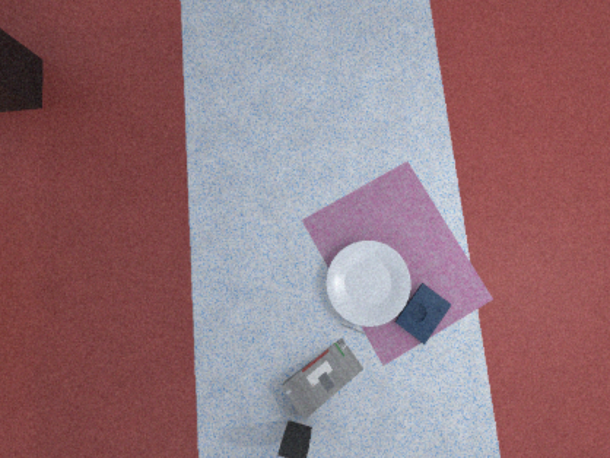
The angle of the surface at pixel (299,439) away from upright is 1 degree.
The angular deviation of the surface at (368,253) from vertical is 67 degrees.
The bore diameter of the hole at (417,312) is 0.035 meters.
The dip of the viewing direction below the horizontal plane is 82 degrees.
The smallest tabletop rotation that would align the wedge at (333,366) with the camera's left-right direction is 36 degrees.
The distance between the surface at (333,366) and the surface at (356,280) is 0.168 meters.
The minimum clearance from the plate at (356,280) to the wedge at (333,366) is 0.040 meters.
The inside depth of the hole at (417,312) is 0.008 meters.
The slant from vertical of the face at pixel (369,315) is 66 degrees.
